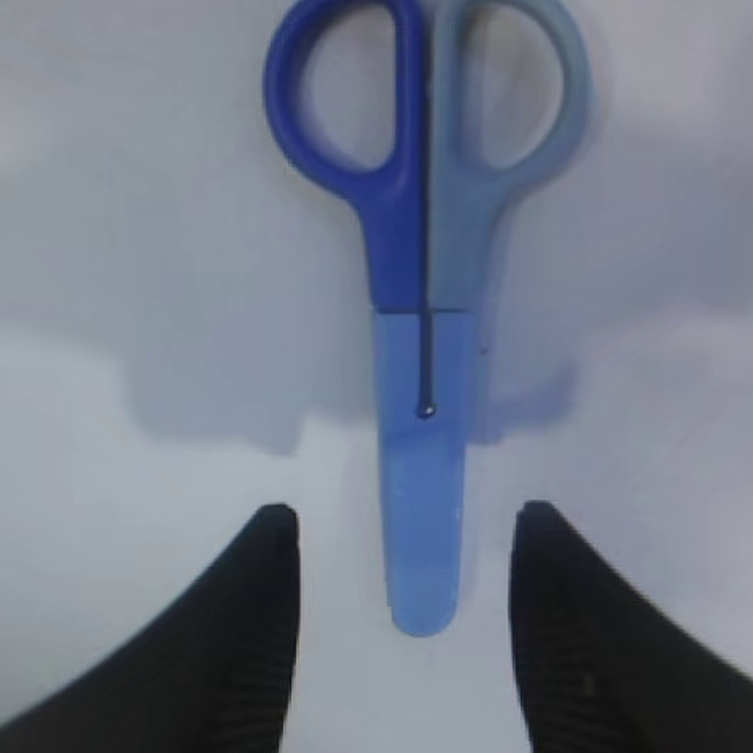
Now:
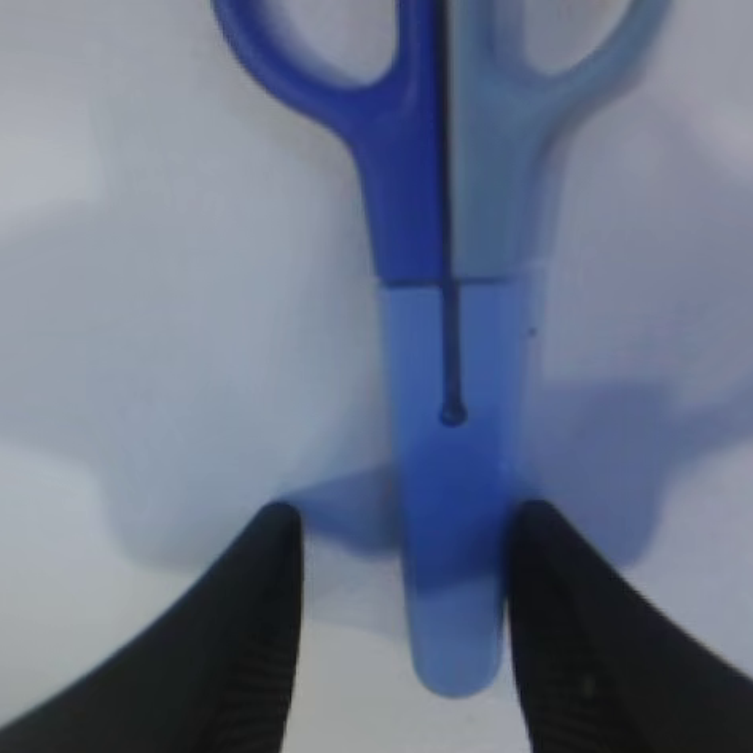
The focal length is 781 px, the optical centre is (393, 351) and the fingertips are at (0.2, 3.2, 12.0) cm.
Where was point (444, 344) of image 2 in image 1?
[421, 353]
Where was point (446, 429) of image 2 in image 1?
[420, 421]
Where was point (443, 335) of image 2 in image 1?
[420, 346]
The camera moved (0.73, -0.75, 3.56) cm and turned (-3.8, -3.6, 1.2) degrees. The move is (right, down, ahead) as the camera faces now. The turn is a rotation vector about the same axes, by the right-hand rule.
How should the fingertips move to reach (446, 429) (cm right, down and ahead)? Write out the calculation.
Match in image 1: (420, 421)
Lens distortion: small
Without the rotation = (420, 421) rotated by (3.8, 3.6, -1.2) degrees = (470, 368)
Shift in y = 368 − 429 = -61 px
Pixels from centre = 368 − 351 = 17 px
Depth = (focal length × move down − pixels from centre × move ahead) ÷ shift = (781 × (-0.75) − 17 × 3.56) ÷ (-61) = (-585.75 − 60.52) ÷ (-61) = -646.27 ÷ (-61) = 10.6 cm
Right of the camera = (x − centre x) × depth ÷ focal length = (446 − 393) × 10.6 ÷ 781 = 0.7 cm
Down from the camera = (y − centre y) × depth ÷ focal length = (429 − 351) × 10.6 ÷ 781 = 1.1 cm
Offset = (right, down, depth) − fingertips = (0.7, 1.1, 10.6) − (0.2, 3.2, 12.0) = (0.5, -2.1, -1.4) cm
Between the fingers? no
